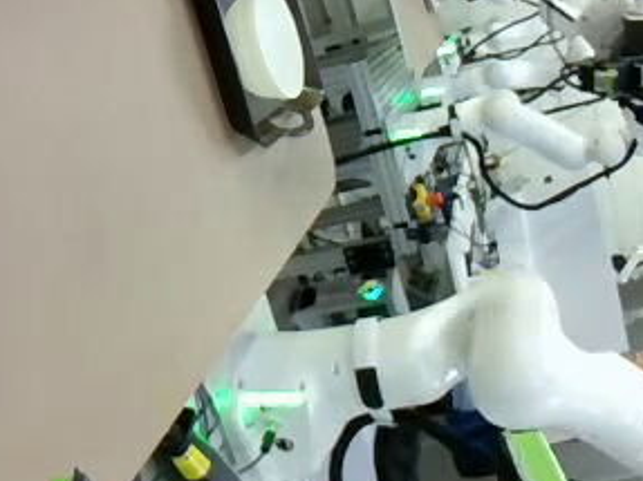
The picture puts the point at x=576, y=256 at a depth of 98.6 in.
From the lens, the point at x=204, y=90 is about 29.3 in away.
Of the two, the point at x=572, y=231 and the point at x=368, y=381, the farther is the point at x=572, y=231.
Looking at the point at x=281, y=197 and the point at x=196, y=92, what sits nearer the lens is the point at x=196, y=92.
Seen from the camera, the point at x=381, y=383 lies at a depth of 38.7 in.
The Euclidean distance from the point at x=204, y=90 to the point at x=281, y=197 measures 7.4 in.
